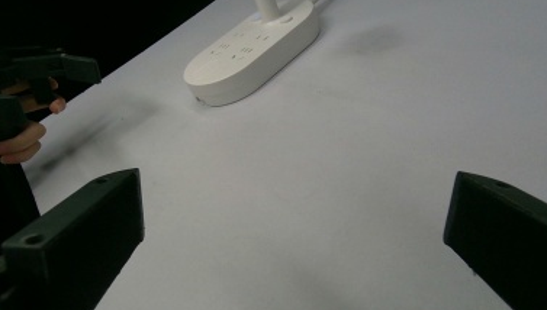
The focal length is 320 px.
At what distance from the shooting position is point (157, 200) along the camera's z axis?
266 mm

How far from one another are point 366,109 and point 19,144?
351mm

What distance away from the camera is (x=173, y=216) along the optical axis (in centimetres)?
24.7

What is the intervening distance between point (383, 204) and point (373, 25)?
8.92 inches

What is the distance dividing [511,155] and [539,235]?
0.14 meters

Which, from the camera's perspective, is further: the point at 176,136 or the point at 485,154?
the point at 176,136

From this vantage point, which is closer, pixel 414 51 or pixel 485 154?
pixel 485 154

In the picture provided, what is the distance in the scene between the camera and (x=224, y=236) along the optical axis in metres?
0.22

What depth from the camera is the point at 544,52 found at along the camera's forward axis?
9.00 inches

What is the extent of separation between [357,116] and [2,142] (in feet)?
1.17

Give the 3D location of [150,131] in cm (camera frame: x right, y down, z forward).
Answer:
(-14.1, -2.7, 35.4)

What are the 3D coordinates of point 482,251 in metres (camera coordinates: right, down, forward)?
(0.053, 0.025, 0.082)

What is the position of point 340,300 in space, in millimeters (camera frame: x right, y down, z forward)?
(34, 75, 163)

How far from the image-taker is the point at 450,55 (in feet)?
0.86

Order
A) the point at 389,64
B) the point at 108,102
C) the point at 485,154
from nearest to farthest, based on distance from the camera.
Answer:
the point at 485,154
the point at 389,64
the point at 108,102

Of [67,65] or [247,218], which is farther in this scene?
[67,65]

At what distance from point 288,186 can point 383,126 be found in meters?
0.08

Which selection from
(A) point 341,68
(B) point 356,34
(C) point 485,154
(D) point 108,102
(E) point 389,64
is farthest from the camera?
(D) point 108,102

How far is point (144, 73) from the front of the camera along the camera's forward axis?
0.49 meters

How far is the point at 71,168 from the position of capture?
35.9cm

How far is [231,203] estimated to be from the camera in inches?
9.25

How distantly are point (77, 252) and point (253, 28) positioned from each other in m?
0.35

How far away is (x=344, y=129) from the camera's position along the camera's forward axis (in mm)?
246
